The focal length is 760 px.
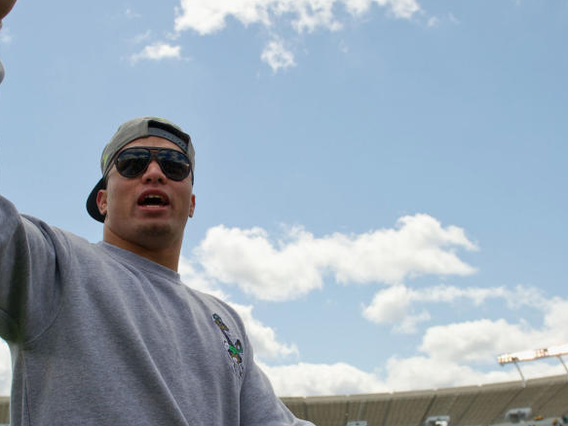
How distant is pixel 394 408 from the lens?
66.7 meters

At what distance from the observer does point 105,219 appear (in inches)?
89.0

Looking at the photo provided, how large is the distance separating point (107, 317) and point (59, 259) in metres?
0.17

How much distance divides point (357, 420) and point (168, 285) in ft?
221

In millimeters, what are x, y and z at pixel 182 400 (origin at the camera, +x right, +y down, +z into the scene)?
(-246, 453, 1798)

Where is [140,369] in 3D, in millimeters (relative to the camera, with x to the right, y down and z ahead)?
(-332, 364, 1714)

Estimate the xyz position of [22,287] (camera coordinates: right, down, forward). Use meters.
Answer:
(-0.56, 0.16, 1.57)

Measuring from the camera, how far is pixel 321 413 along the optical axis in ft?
221

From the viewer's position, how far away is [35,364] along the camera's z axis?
165 cm

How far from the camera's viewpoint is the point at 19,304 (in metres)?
1.59

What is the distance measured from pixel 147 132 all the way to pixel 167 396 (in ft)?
2.69

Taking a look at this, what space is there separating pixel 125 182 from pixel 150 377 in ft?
2.10

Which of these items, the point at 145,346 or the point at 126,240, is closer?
the point at 145,346

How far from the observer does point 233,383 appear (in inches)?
81.4

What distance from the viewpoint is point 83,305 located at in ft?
5.59

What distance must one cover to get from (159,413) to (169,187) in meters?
0.69

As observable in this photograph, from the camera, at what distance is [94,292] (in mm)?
1755

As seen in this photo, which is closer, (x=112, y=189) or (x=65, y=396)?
(x=65, y=396)

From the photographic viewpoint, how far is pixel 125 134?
7.23ft

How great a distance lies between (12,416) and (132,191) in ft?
2.29
